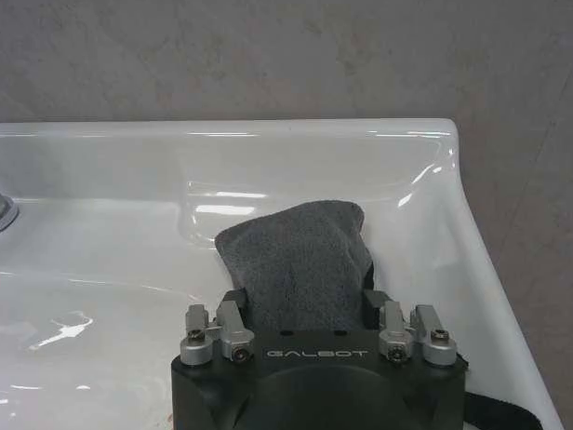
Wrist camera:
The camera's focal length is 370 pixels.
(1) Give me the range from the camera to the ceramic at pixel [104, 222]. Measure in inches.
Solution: Its depth is about 12.5 in.
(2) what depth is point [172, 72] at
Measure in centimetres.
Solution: I'd estimate 28.7 cm.
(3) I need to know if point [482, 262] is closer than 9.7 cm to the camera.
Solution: no
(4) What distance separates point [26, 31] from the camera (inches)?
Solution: Roughly 11.1 in.
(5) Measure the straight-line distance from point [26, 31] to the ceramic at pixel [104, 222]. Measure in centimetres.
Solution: That's roughly 16.1 cm.
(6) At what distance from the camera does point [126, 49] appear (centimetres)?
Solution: It's about 28.0 cm away.
